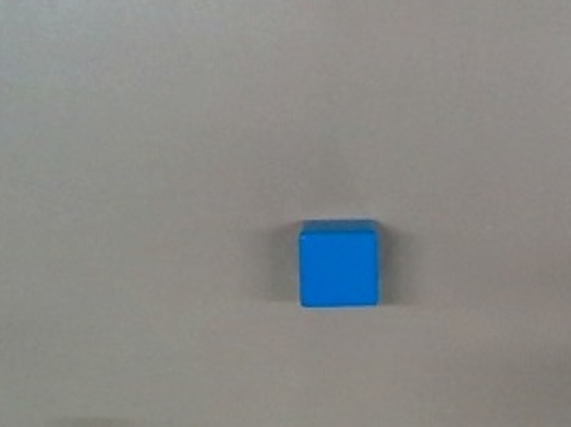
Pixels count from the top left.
Input: Depth estimate for the blue block near x=338, y=267, please. In centimeters, please.
Output: 53.8 cm
Input: From the camera, how far is the point at x=120, y=30 in centimeters?
Output: 57.0 cm
Input: Less than 100 cm between the lens and the point at x=274, y=338? Yes or no?
Output: Yes
Input: What is the distance between the camera and the point at x=546, y=408 in centimeters?
Output: 59.2 cm
Input: Need depth of the point at x=259, y=139 from the camera. In centimeters, please.
Output: 57.5 cm
Input: Find the distance between the point at x=208, y=3 and the camera. In centimeters, please.
Output: 56.0 cm
Input: Please give distance of the blue block near x=338, y=267 from the point at x=208, y=3. In centimeters, please.
Output: 19.8 cm
